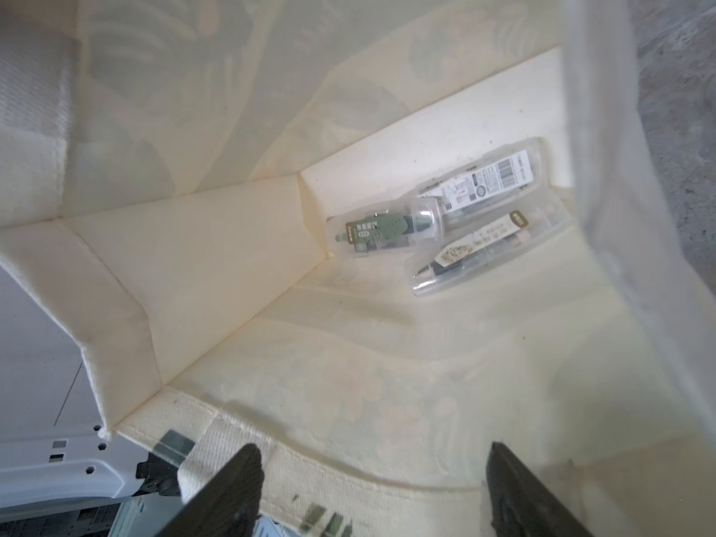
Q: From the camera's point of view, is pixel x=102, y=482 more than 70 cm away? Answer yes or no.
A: No
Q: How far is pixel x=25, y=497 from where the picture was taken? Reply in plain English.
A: From where the picture was taken, pixel x=25, y=497 is about 26.7 cm away.
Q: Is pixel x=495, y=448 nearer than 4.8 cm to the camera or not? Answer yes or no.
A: No
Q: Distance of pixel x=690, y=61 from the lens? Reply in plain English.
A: In this image, the depth of pixel x=690, y=61 is roughly 25.1 cm.
